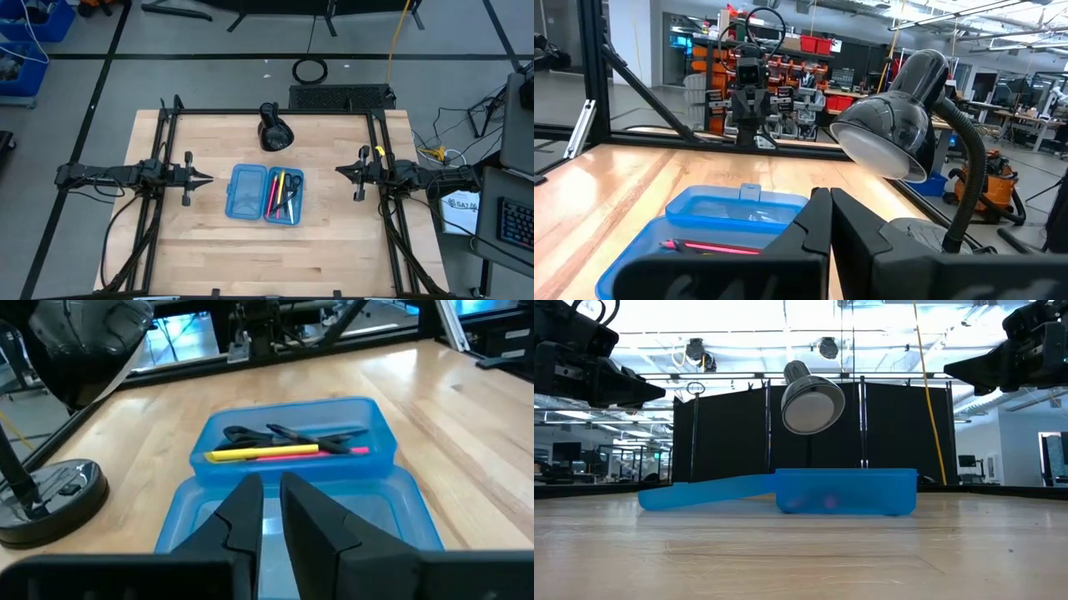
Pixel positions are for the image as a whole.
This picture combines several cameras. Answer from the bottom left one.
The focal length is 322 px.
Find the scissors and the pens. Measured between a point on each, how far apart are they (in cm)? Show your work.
Scissors: pixel (256, 438), depth ≈ 41.2 cm
Pens: pixel (286, 451), depth ≈ 35.3 cm
Difference in the image plane ≈ 3.3 cm
Depth difference = 41.2 - 35.3 = 5.9 cm
Total distance = sqrt(difference in the image plane^2 + depth difference^2) = sqrt(3.3^2 + 5.9^2) = 6.8 cm
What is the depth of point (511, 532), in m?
0.241
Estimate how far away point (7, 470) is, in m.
0.341
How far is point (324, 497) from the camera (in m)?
0.084
